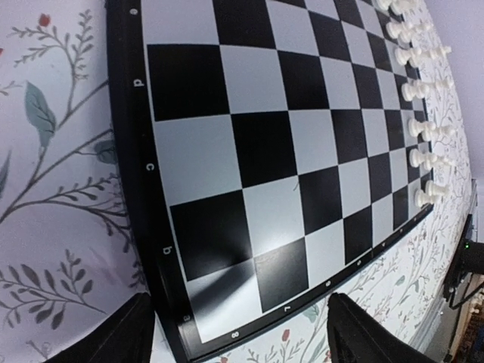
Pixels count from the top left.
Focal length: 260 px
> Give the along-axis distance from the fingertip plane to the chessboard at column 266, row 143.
1.9 inches
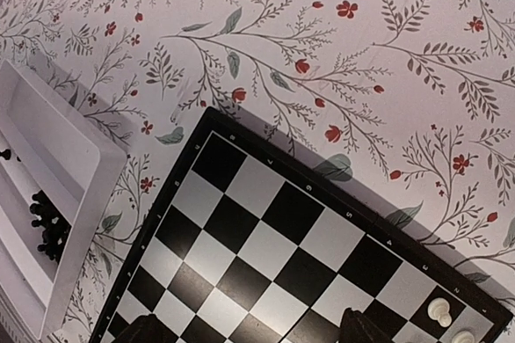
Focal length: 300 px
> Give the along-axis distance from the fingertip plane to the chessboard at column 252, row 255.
3.9 inches
